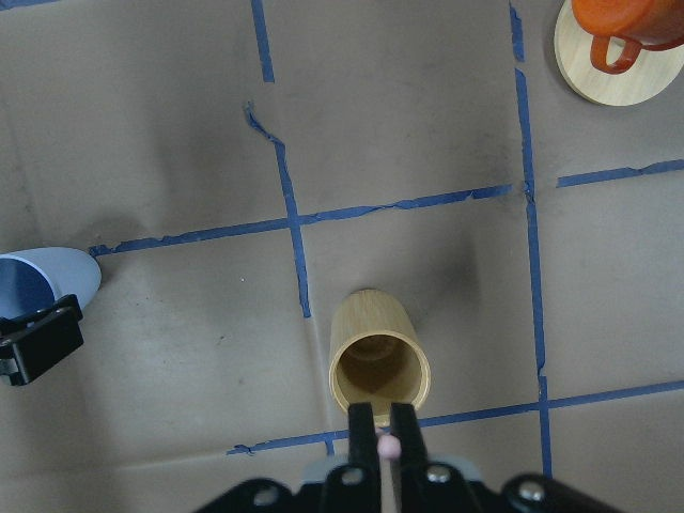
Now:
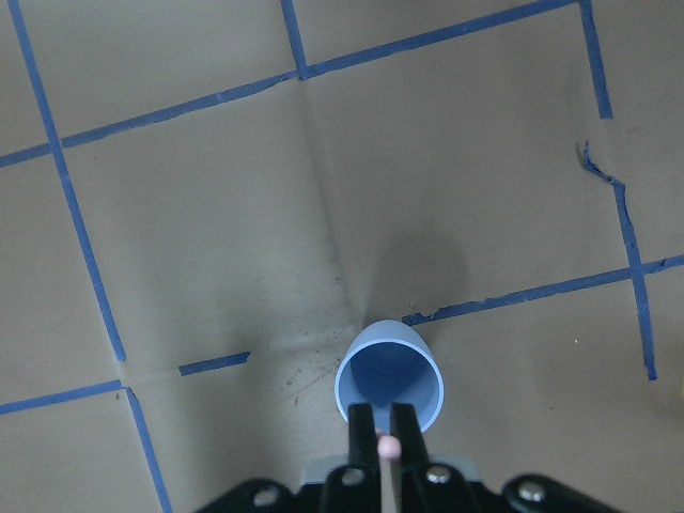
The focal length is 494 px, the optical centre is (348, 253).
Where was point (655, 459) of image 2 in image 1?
[309, 385]
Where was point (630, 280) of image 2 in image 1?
[288, 229]
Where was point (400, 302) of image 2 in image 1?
[86, 234]
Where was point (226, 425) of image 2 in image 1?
out of view
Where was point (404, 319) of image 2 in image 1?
[90, 249]
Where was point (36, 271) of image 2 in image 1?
out of view
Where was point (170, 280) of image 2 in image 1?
out of view
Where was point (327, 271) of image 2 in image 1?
[18, 199]
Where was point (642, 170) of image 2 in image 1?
[299, 132]
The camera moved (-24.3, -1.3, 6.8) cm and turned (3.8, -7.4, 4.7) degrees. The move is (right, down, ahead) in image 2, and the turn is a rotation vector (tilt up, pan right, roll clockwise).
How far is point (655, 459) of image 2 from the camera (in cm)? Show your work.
Same point in image 1: (309, 385)
Lens distortion: small
With the camera's turn undone = (309, 385) rotated by (-3.8, 7.4, -4.7) degrees = (385, 421)
Disparity in x = 385 - 655 = -270 px
Pixels from centre = 385 - 348 = 37 px
Depth = (focal length * move right - pixels from centre * move ahead) / disparity = (494 * (-24.3) - 37 * 6.8) / (-270) = (-12004.2 - 251.6) / (-270) = -12255.8 / (-270) = 45.4 cm
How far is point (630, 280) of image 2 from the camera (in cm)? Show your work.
Same point in image 1: (288, 229)
Lens distortion: small
With the camera's turn undone = (288, 229) rotated by (-3.8, 7.4, -4.7) degrees = (352, 264)
Disparity in x = 352 - 630 = -278 px
Pixels from centre = 352 - 348 = 4 px
Depth = (focal length * move right - pixels from centre * move ahead) / disparity = (494 * (-24.3) - 4 * 6.8) / (-278) = (-12004.2 - 27.2) / (-278) = -12031.4 / (-278) = 43.3 cm
